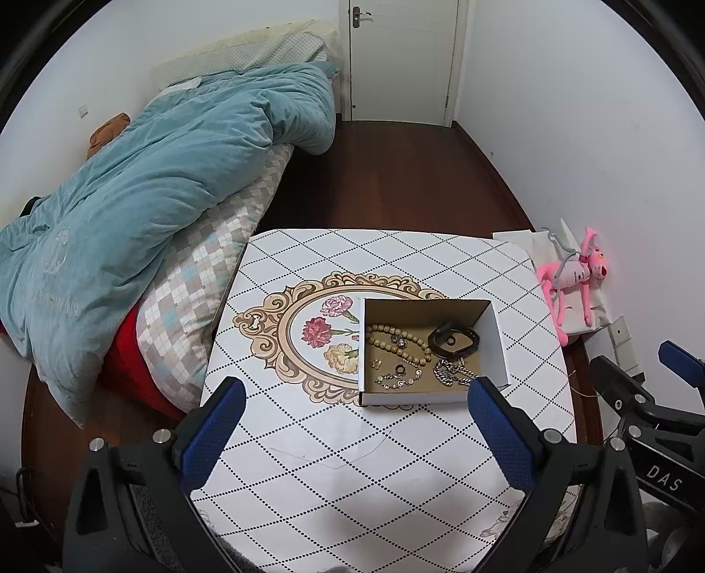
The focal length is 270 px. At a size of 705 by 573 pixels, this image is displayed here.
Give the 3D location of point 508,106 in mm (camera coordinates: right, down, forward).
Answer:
(845, -1068, 1022)

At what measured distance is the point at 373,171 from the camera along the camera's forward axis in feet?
4.640

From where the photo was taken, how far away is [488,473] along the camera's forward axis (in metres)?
0.268

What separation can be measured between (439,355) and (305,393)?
18.8 centimetres

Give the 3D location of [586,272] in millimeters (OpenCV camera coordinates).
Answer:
(757, -89, 643)

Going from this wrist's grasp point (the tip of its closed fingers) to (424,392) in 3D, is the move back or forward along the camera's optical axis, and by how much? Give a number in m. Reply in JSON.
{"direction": "forward", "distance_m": 0.138}

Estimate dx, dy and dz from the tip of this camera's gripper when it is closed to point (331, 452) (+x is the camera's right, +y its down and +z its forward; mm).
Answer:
(-30, 153, 164)

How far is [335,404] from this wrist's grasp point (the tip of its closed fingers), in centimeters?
22.4

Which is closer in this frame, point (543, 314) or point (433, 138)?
point (543, 314)

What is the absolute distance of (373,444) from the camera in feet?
0.986

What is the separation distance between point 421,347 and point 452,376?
2.39 inches

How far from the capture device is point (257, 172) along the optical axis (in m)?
0.570

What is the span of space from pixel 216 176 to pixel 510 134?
146.4 centimetres

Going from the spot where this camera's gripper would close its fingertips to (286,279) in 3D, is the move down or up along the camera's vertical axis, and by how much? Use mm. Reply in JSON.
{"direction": "up", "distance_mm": 69}

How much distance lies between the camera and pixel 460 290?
42.6 centimetres

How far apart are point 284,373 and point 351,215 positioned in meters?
0.982

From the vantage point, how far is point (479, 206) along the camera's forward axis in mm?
1267

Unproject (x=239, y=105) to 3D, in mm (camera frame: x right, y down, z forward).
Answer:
(-284, -474, 487)

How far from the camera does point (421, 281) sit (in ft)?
1.431

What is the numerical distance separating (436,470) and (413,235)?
1.307ft

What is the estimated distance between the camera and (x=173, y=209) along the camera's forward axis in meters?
0.364

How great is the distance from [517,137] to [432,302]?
1335mm

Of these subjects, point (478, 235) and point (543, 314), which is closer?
point (543, 314)

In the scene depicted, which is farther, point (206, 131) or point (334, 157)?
point (334, 157)

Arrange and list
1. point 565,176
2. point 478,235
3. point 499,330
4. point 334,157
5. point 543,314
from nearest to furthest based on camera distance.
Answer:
point 499,330
point 543,314
point 565,176
point 478,235
point 334,157

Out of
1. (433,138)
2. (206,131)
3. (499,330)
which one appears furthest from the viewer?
(433,138)

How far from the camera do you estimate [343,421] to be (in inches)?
12.49
